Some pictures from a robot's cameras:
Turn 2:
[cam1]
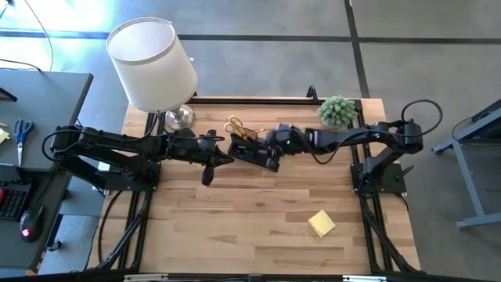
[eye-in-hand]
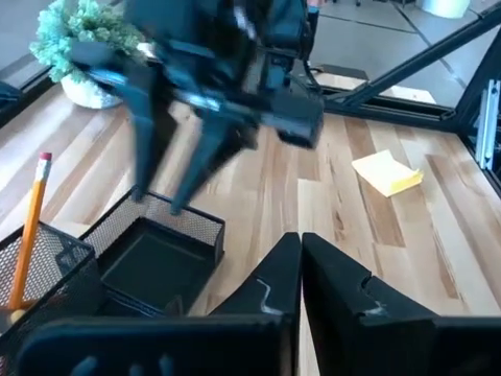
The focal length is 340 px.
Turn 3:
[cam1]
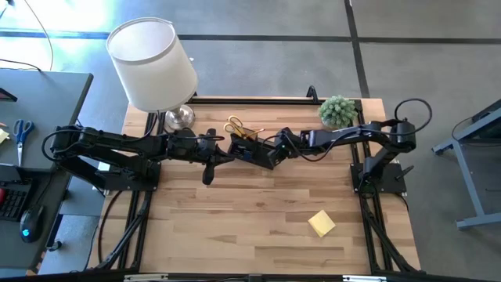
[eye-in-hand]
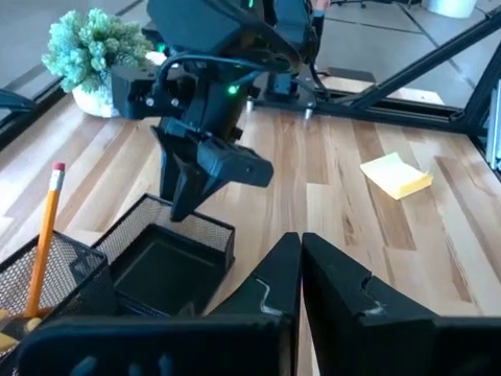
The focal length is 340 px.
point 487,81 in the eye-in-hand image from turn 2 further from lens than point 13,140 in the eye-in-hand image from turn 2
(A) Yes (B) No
A

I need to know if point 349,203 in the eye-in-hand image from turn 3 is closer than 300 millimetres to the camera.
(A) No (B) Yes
A

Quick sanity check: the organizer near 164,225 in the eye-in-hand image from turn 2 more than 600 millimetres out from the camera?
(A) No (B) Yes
A

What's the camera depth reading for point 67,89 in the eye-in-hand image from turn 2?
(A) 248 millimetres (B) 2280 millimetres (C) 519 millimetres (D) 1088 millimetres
C

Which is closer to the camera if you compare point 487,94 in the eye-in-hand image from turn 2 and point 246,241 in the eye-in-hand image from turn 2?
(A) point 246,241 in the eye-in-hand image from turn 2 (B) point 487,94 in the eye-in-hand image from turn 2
A

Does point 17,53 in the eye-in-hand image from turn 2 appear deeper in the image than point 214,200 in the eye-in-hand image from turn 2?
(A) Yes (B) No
A

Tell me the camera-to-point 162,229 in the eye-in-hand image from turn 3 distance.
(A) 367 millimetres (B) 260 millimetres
A

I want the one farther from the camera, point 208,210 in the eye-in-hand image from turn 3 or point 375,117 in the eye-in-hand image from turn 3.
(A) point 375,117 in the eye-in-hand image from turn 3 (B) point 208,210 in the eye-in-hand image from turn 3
A

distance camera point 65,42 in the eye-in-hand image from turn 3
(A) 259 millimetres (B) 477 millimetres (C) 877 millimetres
B

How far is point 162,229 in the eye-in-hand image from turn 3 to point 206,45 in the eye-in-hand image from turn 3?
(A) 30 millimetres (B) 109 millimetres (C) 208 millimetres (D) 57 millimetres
C

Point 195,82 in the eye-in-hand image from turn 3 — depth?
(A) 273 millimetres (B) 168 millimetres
A

